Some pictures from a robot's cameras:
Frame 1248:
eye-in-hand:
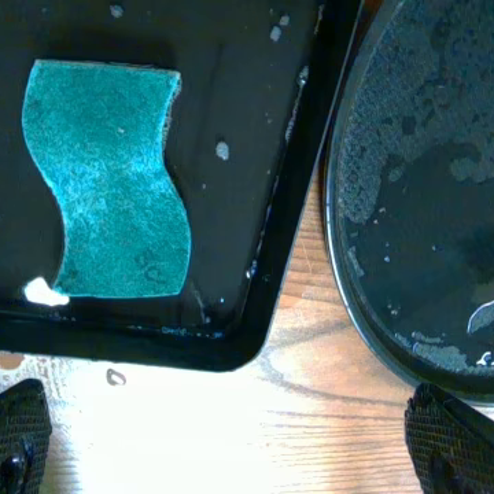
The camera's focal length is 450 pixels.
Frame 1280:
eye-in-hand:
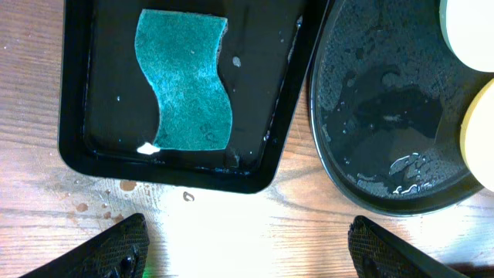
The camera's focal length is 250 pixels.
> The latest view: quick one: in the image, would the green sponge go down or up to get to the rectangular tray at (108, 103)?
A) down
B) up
A
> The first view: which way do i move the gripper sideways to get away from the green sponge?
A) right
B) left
A
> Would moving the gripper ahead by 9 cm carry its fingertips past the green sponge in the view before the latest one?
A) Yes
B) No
B
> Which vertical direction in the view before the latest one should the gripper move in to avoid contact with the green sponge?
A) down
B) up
A
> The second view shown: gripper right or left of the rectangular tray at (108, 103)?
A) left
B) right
B
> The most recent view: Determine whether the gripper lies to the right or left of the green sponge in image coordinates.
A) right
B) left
A
